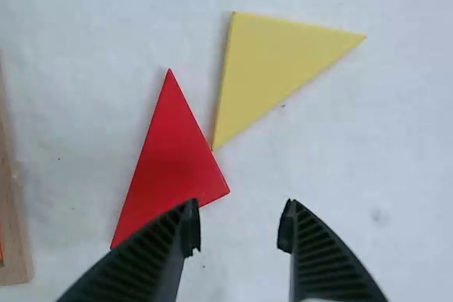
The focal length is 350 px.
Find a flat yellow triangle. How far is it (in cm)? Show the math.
Location: (274, 67)
Opposite edges: (231, 15), (290, 95)
Span in the image = √((290 − 231)² + (95 − 15)²) = 99 px
True span ≈ 4.8 cm
Distance = focal length × true span ÷ span in the image = 350 × 4.8 ÷ 99 = 17.0 cm
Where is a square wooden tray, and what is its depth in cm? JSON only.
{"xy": [8, 207], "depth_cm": 17.7}
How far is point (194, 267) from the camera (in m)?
0.191
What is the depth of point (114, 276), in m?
0.088
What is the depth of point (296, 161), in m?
0.186
